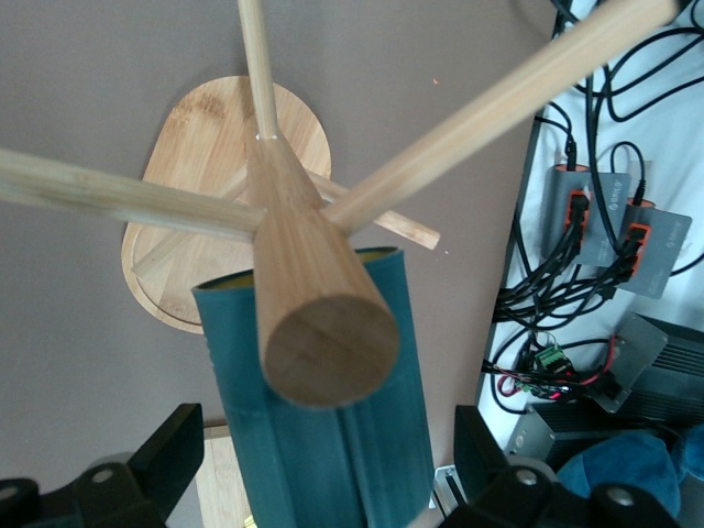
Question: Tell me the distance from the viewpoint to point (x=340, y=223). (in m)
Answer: 0.102 meters

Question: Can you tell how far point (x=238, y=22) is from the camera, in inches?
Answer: 11.5 inches

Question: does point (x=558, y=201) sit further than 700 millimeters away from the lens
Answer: no

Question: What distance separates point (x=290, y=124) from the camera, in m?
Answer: 0.320 meters

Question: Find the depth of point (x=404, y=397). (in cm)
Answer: 11.8 centimeters

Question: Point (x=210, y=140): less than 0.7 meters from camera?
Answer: yes

